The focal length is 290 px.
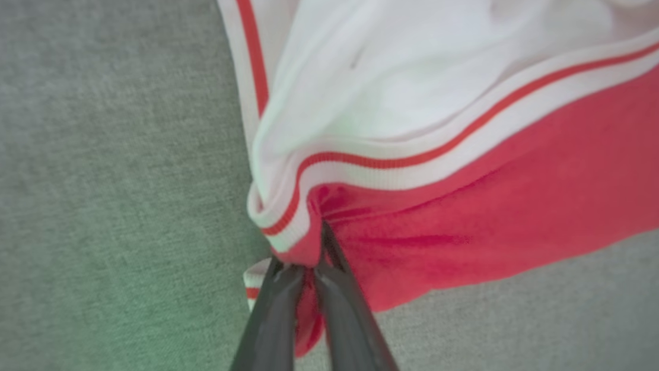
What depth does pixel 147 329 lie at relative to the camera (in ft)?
0.301

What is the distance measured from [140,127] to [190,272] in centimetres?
4.8

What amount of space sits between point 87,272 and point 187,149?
5.0cm

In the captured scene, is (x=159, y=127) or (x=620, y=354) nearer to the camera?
(x=159, y=127)

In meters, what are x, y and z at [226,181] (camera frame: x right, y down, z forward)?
(-0.033, -0.001, 0.089)

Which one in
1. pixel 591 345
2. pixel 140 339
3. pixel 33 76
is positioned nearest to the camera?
pixel 33 76

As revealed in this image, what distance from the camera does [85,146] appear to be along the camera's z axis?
7.7cm

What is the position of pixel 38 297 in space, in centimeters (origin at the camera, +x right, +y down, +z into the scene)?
(-9.0, 3.5, 8.0)

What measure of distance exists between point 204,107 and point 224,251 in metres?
0.046

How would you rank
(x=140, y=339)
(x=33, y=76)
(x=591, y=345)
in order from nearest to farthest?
(x=33, y=76), (x=140, y=339), (x=591, y=345)

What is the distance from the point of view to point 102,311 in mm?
86

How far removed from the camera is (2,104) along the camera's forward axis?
0.070 metres

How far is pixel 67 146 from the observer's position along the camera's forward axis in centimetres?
7.6

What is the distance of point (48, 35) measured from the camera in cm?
7.1

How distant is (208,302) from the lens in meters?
0.095

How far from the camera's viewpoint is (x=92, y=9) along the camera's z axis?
0.240ft

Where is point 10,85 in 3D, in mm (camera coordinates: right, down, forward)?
(-88, -28, 70)

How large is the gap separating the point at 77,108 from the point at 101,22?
0.082 feet

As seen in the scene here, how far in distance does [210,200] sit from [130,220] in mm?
24

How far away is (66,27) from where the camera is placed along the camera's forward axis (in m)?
0.072

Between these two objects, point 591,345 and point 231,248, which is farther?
point 591,345

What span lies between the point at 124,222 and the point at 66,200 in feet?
0.056
